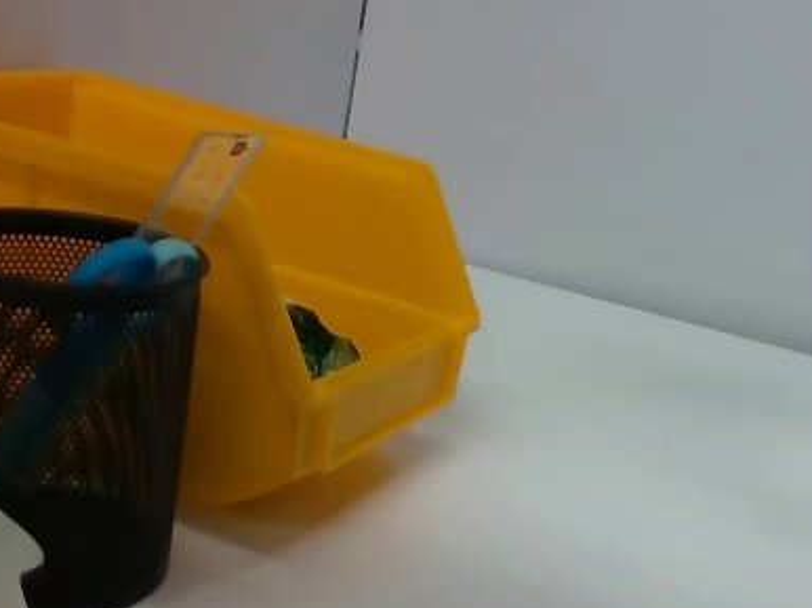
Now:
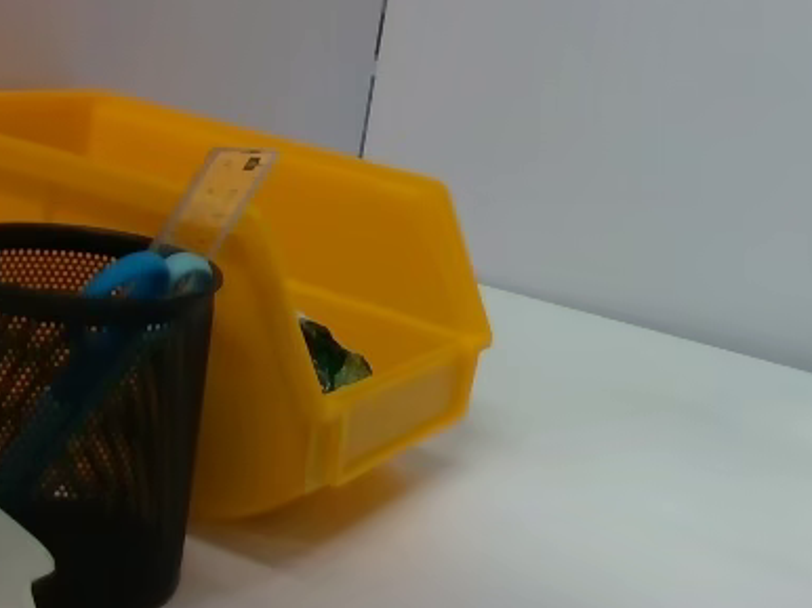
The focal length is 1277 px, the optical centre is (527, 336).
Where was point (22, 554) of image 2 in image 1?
[9, 545]
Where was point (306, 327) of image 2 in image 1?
[293, 311]
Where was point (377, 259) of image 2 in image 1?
[364, 242]
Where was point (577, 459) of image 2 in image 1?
[566, 442]
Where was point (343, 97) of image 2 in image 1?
[328, 76]
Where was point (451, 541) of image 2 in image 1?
[441, 526]
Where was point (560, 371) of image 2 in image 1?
[548, 352]
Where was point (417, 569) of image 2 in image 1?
[407, 554]
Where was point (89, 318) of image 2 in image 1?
[75, 306]
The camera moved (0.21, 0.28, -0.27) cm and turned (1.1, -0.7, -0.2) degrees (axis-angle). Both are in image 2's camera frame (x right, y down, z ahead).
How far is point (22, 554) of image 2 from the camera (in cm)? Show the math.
In image 1: (9, 545)
Lens distortion: small
Corrected for the turn = (9, 545) rotated by (-1.1, 0.7, 0.2) degrees = (25, 567)
Disparity in y = 567 - 554 = 13 px
Pixels from centre = 567 - 336 = 231 px
Depth = (focal length * move down - pixels from centre * move ahead) / disparity = (1277 * 0.28 - 231 * (-0.27)) / 13 = (357.56 - (-62.37)) / 13 = 419.93 / 13 = 32.3 cm
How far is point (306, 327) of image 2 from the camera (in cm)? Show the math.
In image 1: (293, 311)
Lens distortion: small
Corrected for the turn = (293, 311) rotated by (-1.1, 0.7, 0.2) degrees = (309, 335)
Disparity in y = 335 - 327 = 8 px, too small to triangulate
Depth ≈ 48.6 cm
